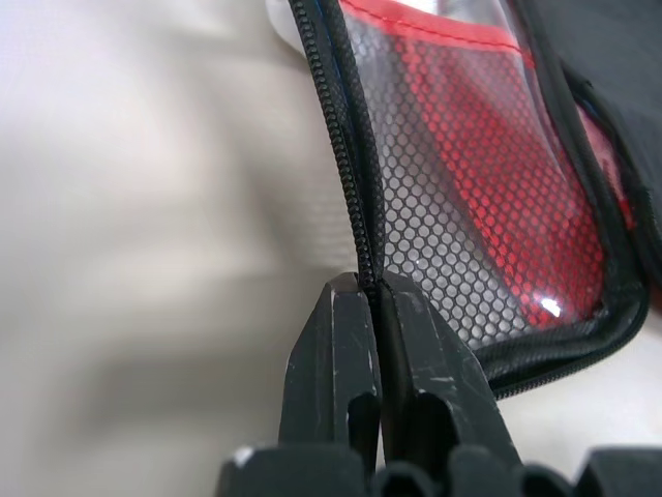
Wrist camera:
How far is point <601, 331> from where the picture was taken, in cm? 12.5
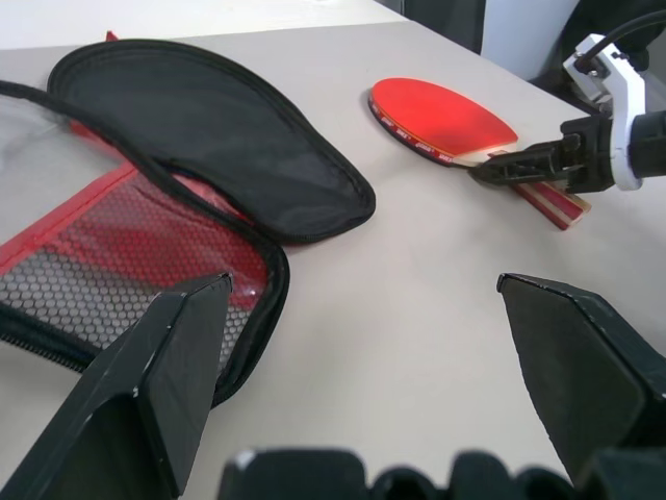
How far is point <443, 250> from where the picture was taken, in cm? 30.2
